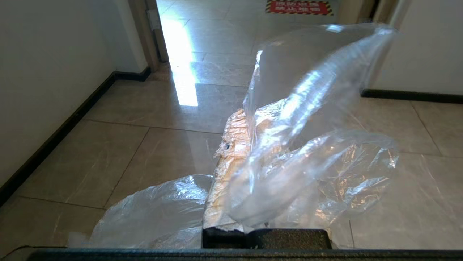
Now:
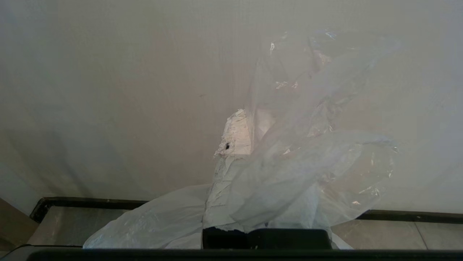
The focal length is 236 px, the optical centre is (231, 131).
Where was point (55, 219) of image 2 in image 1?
out of view
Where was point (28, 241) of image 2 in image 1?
out of view
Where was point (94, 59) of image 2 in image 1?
out of view
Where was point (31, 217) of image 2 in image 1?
out of view
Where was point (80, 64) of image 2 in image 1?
out of view
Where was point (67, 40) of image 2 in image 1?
out of view
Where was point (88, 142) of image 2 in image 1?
out of view
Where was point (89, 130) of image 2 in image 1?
out of view
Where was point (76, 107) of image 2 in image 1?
out of view
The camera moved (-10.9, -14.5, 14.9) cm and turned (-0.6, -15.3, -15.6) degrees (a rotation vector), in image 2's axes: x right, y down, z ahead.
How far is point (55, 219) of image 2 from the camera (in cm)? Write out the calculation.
Same point in image 1: out of view, so can't triangulate
Depth by eye ≈ 77.0 cm
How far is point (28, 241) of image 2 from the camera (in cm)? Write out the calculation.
Same point in image 1: out of view, so can't triangulate
Depth by eye ≈ 72.6 cm
